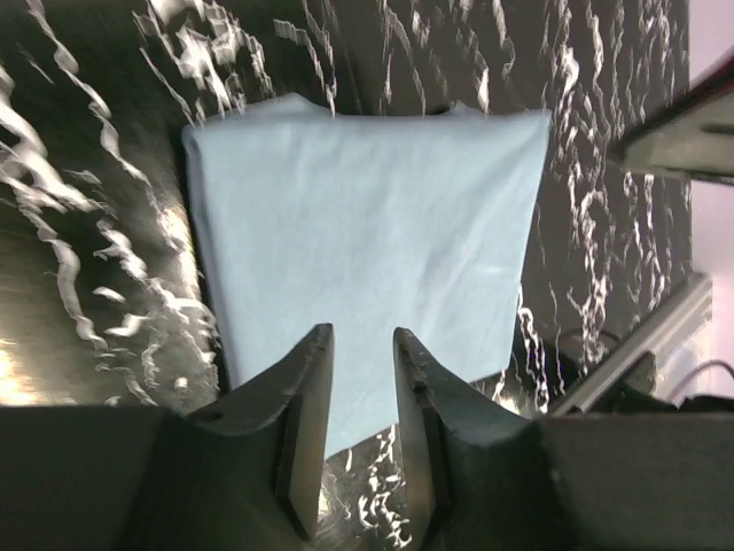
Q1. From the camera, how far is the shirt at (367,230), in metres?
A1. Approximately 0.293 metres

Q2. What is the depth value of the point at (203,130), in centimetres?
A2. Approximately 23.9 centimetres

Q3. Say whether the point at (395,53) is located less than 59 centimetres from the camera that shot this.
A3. Yep

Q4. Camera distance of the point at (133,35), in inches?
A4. Approximately 9.0 inches

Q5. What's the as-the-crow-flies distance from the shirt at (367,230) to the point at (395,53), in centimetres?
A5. Approximately 13.4 centimetres

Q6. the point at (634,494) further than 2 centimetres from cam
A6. Yep

